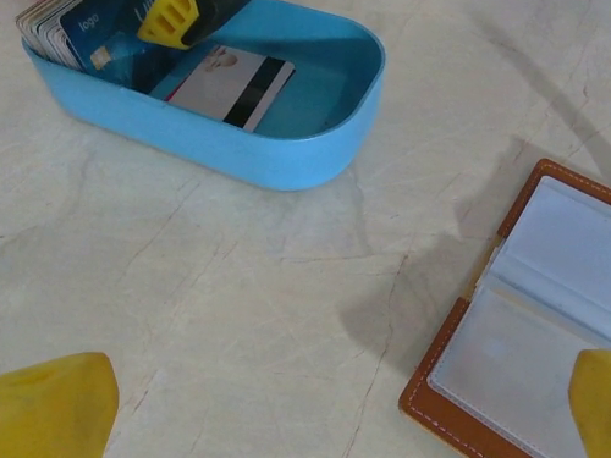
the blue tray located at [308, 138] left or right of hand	left
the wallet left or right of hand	right
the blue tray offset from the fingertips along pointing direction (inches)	5.1
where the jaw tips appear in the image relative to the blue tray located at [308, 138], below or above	below
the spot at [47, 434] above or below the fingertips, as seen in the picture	below
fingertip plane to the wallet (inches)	4.4
